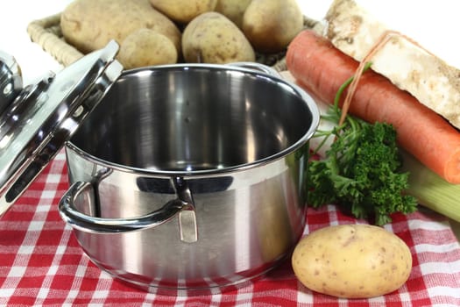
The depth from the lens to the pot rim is 70.0 cm.
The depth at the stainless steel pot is 69.6 cm.
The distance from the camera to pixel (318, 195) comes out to 87.0 cm.
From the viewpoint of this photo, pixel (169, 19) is 109.2 cm away.
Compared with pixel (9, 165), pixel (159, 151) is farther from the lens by 22.0 cm.
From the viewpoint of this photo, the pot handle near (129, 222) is 68.3 cm away.
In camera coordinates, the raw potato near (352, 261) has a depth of 74.3 cm.
